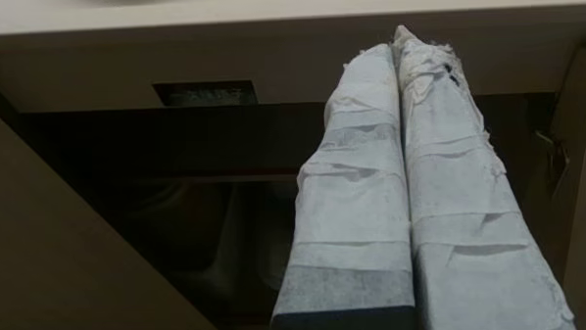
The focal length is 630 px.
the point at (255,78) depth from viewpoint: 41 centimetres.
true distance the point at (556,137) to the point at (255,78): 22 centimetres.
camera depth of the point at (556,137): 43 centimetres.
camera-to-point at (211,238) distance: 100 centimetres.
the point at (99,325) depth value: 107 centimetres.
